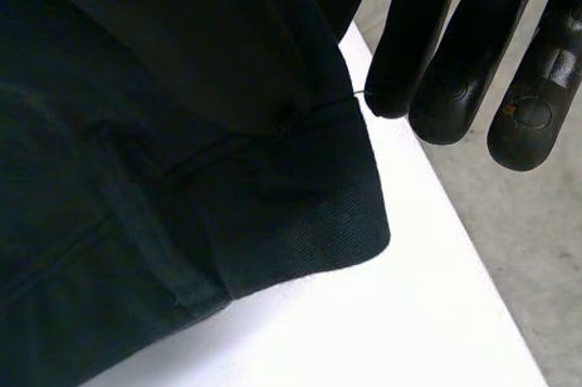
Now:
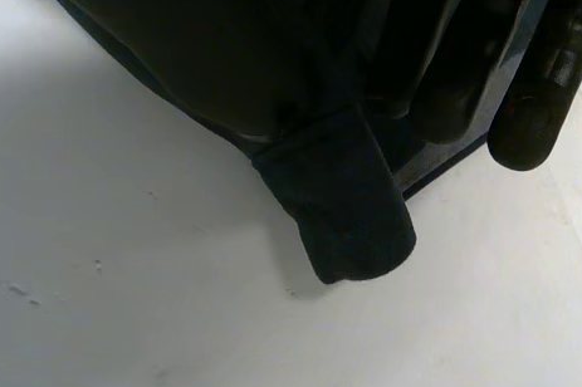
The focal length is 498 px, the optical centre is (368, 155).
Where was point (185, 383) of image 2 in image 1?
out of view
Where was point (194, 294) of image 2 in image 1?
out of view
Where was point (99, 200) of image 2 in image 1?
out of view
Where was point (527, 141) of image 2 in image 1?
on the gripper
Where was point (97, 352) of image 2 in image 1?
out of view
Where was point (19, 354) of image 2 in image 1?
out of view
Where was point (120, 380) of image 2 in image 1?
out of view
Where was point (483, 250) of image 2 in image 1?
out of view
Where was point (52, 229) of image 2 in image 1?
out of view
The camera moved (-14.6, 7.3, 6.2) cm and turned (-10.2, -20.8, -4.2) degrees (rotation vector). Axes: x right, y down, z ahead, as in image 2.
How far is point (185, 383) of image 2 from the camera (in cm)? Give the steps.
In image 1: out of view, so can't triangulate
Depth: about 12.6 cm
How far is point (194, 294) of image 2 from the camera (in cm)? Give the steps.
In image 1: out of view, so can't triangulate
Depth: about 13.4 cm
